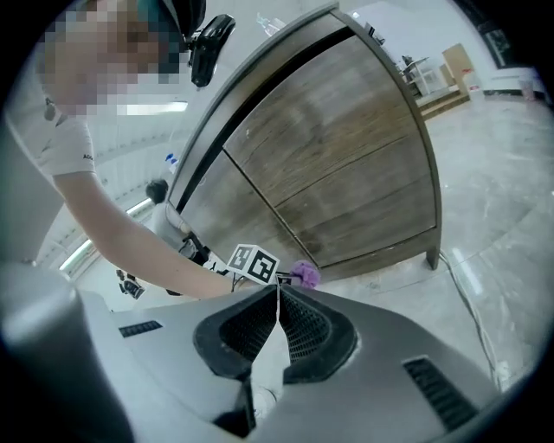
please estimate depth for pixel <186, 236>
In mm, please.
994 mm.
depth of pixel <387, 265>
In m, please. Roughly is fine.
Somewhere near 0.32 m.
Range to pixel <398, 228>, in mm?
About 253 mm.
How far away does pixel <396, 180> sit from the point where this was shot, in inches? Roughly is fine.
I'd say 8 in.
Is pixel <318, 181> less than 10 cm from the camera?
no
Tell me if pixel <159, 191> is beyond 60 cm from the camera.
yes
